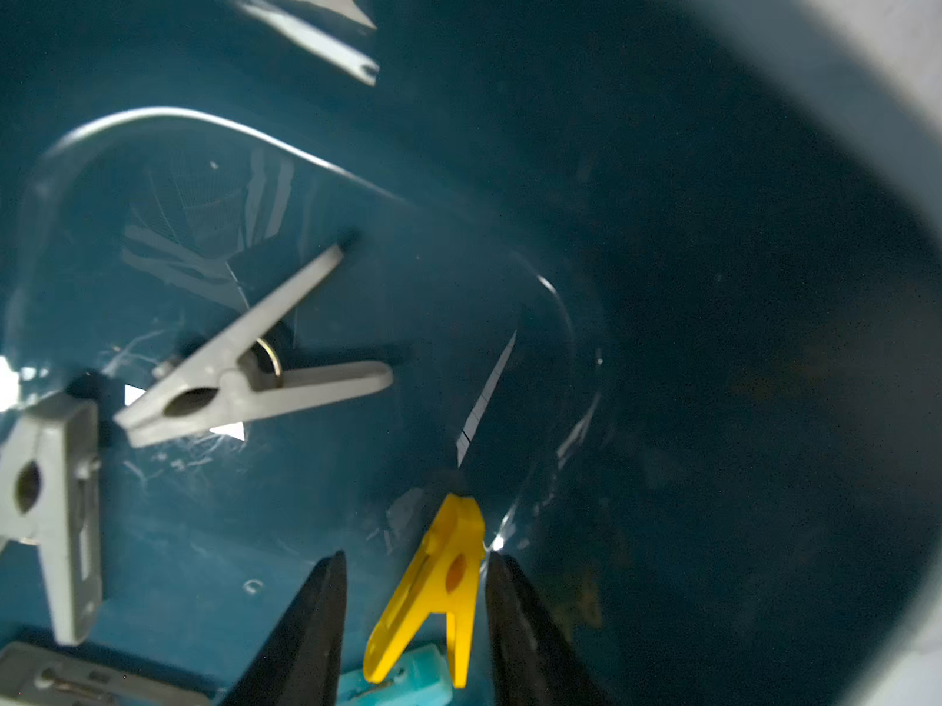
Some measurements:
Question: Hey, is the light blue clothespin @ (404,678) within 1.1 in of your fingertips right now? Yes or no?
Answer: No.

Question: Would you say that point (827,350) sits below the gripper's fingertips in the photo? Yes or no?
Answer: No.

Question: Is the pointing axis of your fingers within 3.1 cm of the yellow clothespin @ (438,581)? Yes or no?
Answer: Yes.

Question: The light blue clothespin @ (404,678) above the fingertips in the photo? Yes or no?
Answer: No.

